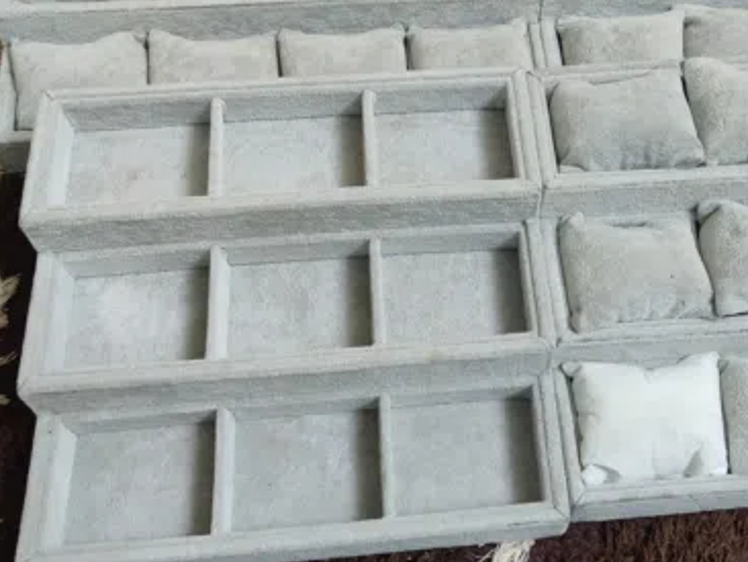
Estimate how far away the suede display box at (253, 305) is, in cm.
59.6
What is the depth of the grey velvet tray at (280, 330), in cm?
59.6
